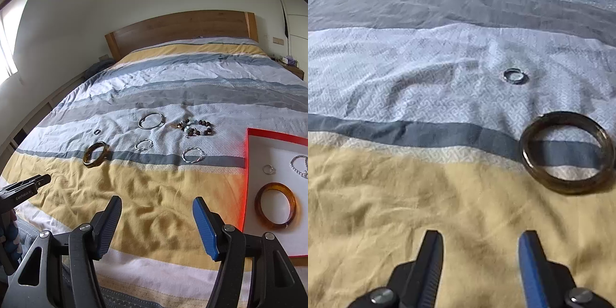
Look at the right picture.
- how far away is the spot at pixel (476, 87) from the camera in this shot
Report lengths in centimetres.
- Roughly 27.9 cm from the viewpoint.
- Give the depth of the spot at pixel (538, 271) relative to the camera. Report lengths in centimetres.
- Estimated at 9.0 cm.
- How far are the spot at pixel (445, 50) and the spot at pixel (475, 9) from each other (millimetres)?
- approx 133 mm
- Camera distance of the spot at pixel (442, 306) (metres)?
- It's about 0.155 m away.
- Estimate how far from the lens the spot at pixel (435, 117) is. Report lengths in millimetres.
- The spot at pixel (435, 117) sits about 259 mm away.
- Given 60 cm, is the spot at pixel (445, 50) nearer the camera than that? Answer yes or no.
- Yes.
